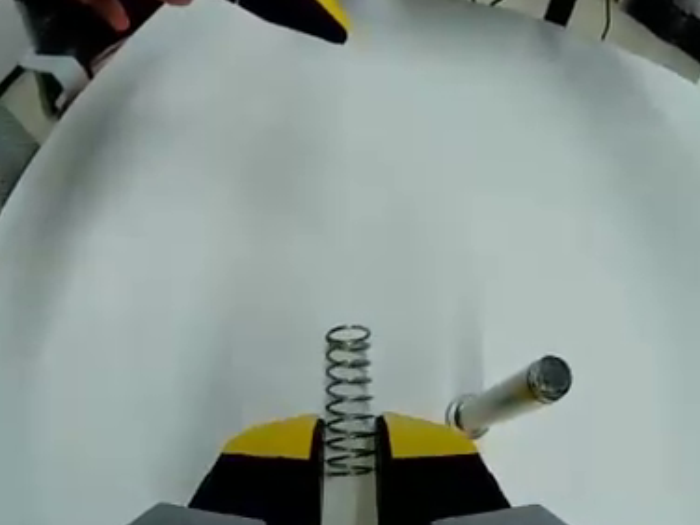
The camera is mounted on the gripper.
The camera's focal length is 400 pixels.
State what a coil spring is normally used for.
It is normally used to store energy and push or pull back when compressed or stretched.
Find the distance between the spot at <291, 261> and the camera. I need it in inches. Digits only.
6.2
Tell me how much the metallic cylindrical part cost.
I can't tell its price from the photo.
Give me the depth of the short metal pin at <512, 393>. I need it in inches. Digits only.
3.5
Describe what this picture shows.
A gripper with black and yellow fingers holds a coiled wire spring over a white surface, with a metallic cylindrical part to its right and another black and yellow tip at the top edge.
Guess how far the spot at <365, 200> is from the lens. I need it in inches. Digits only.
7.0
